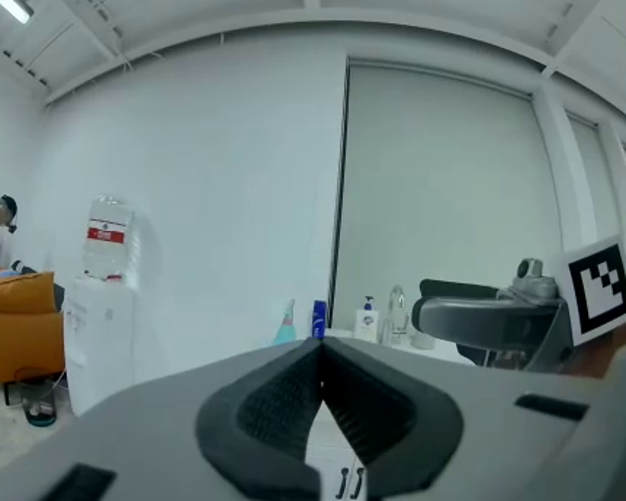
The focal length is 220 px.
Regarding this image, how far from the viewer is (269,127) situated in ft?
3.381

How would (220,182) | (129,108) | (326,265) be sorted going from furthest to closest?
(129,108), (220,182), (326,265)

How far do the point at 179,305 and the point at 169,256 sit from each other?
10.03 inches

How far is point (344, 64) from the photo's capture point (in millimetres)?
1034

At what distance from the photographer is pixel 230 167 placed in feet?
3.372

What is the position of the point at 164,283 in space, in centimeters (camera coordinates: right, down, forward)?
(-74.9, 18.5, 100.0)

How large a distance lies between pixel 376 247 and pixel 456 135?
0.874m

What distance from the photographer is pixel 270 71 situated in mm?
1076

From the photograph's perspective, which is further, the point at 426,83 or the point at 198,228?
the point at 426,83

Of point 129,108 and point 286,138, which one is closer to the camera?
point 286,138

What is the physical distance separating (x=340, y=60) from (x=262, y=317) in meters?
1.505

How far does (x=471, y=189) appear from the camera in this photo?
103.9cm

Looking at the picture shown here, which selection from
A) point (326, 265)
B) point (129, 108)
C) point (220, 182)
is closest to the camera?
point (326, 265)

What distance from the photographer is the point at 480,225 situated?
101.7 cm

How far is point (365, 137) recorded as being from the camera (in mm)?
1126

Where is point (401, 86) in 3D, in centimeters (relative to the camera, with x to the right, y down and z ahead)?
(58.7, -106.7, 113.9)

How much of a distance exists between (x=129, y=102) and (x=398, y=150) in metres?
2.048

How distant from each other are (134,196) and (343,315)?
136.9 cm

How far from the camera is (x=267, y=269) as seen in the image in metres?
0.957

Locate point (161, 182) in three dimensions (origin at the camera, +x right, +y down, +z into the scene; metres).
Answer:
(-0.866, -0.369, 1.068)

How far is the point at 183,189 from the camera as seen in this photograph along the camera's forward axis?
1045mm

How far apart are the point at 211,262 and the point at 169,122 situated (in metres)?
0.982

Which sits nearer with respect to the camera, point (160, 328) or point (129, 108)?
point (160, 328)
